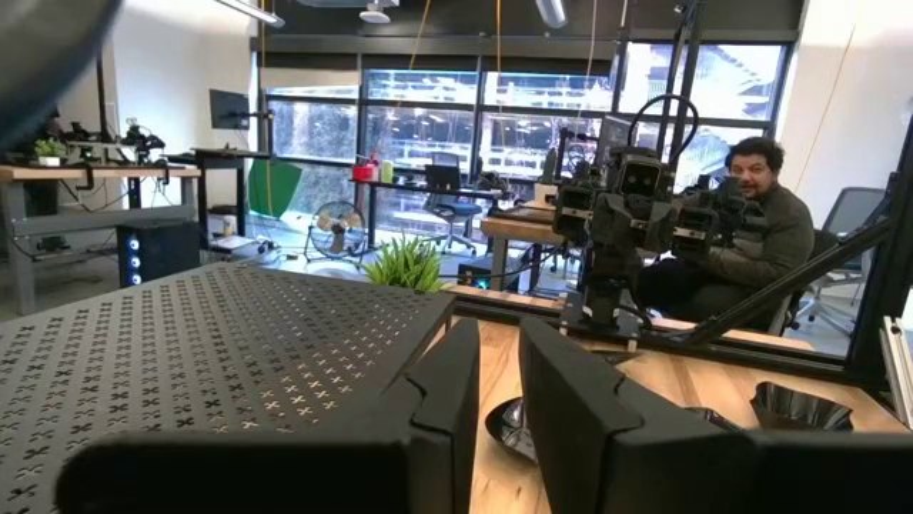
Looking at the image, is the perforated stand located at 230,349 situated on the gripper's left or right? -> left
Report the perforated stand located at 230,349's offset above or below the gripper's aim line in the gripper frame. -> Down: 8.0 cm.
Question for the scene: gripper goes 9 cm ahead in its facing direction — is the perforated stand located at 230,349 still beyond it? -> Yep.
